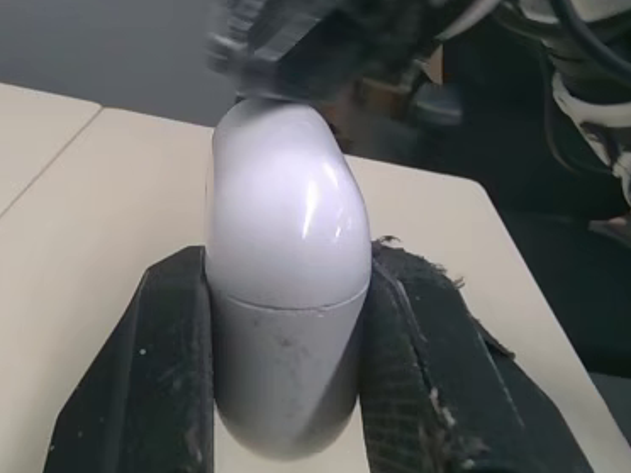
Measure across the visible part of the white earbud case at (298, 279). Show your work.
Actual span ≈ 1.9 cm
Opposite edges: (207, 279), (368, 279)
Apparent span = 368 - 207 = 161 px
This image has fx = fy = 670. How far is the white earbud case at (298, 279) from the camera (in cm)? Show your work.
Distance from the camera = focal length · actual span / apparent span = 670 · 1.9 / 161 = 7.9 cm
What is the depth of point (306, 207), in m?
0.078
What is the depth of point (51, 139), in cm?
56.7
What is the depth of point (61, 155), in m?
0.544
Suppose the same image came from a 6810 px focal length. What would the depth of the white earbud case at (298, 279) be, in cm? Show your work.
Distance from the camera = focal length · actual span / apparent span = 6810 · 1.9 / 161 = 80.4 cm
